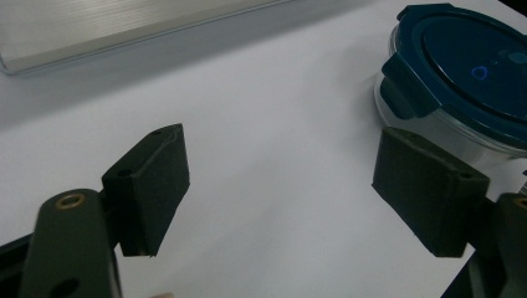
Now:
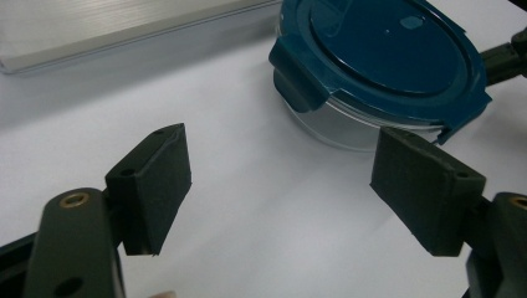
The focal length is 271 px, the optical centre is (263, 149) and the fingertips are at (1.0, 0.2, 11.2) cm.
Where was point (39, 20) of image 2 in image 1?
[39, 24]
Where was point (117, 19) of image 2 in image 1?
[115, 22]
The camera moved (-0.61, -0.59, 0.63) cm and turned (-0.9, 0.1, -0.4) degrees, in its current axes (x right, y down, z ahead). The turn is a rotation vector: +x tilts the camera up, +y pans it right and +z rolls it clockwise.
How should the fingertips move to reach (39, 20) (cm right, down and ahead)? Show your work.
In image 1: (39, 24)
Lens distortion: small
Corrected for the turn = (39, 24) rotated by (0.9, -0.1, 0.4) degrees = (37, 17)
Disparity in y = 17 − 20 = -3 px, too small to triangulate
Depth ≈ 20.0 cm
Right of the camera ≈ -16.8 cm
Down from the camera ≈ -9.6 cm
Offset = (right, down, depth) − fingertips = (-16.8, -9.6, 20.0) − (1.0, 0.2, 11.2) = (-17.8, -9.8, 8.8) cm
Between the fingers? no
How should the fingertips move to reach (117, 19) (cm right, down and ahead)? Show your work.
In image 1: (115, 22)
Lens distortion: small
Corrected for the turn = (115, 22) rotated by (0.9, -0.1, 0.4) degrees = (114, 16)
Disparity in x = 114 − 117 = -3 px, too small to triangulate
Depth ≈ 21.6 cm
Right of the camera ≈ -11.8 cm
Down from the camera ≈ -10.5 cm
Offset = (right, down, depth) − fingertips = (-11.8, -10.5, 21.6) − (1.0, 0.2, 11.2) = (-12.8, -10.7, 10.4) cm
Between the fingers? no
